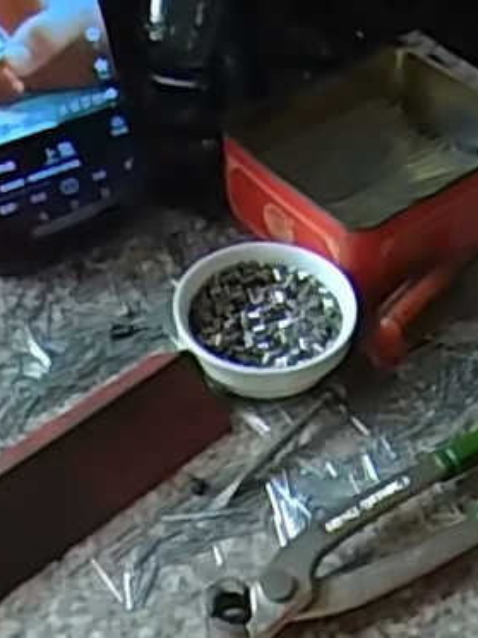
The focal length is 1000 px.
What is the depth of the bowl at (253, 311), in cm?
41.4
